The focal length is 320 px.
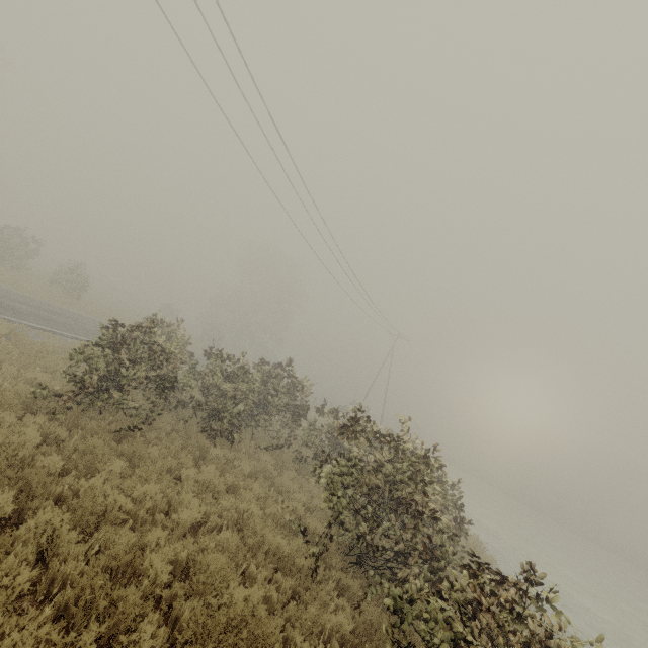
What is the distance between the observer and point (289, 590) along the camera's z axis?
6.15m

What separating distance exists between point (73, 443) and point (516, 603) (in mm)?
8657

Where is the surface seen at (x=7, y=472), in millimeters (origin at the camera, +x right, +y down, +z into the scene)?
(-4913, 2303, 5031)

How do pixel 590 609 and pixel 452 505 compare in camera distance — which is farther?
pixel 590 609

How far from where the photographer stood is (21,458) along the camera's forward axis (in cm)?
603

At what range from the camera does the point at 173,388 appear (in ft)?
29.9

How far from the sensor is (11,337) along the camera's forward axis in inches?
427

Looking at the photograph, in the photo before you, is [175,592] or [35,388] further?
[35,388]

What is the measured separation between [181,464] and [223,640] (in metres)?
5.61

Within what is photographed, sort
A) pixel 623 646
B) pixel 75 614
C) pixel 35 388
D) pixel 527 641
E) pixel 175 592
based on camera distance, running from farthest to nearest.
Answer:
pixel 623 646 → pixel 35 388 → pixel 175 592 → pixel 527 641 → pixel 75 614

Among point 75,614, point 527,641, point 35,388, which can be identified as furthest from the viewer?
point 35,388

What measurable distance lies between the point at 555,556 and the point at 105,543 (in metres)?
32.6

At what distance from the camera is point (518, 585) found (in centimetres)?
438

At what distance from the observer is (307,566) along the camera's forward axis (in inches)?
255

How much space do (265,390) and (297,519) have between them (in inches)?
213

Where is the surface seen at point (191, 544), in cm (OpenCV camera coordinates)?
(-231, 385, 566)

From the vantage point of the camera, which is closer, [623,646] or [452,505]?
[452,505]

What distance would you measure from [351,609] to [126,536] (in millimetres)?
4525

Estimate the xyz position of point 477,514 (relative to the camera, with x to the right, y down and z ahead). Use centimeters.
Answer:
(1170, 1455, 2470)
